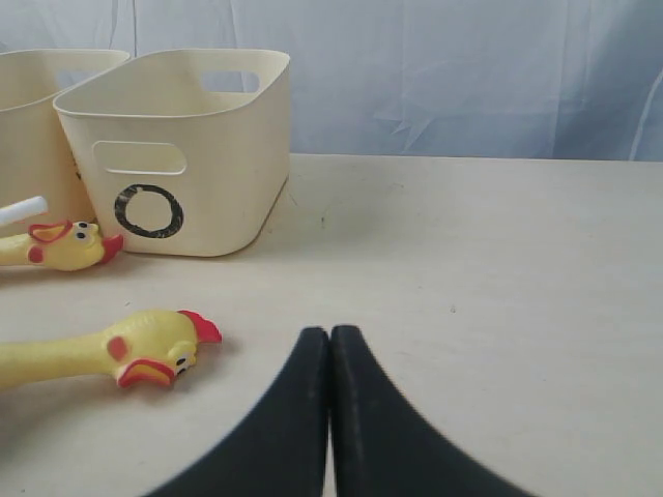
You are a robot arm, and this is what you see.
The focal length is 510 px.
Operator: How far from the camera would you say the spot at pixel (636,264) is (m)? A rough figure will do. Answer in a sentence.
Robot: From where the picture was taken, the spot at pixel (636,264) is about 0.47 metres away.
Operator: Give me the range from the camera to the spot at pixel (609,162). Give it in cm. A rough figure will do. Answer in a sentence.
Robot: Seen from the camera, the spot at pixel (609,162) lies at a depth of 65 centimetres.
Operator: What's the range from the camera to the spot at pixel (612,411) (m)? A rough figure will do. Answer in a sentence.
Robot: The estimated depth of the spot at pixel (612,411) from the camera is 0.33 metres.
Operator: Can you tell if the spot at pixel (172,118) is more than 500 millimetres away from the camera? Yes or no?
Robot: No
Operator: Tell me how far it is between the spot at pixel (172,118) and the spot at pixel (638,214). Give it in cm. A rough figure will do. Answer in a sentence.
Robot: The spot at pixel (172,118) and the spot at pixel (638,214) sit about 47 centimetres from each other.
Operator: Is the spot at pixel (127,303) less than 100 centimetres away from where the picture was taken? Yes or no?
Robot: Yes
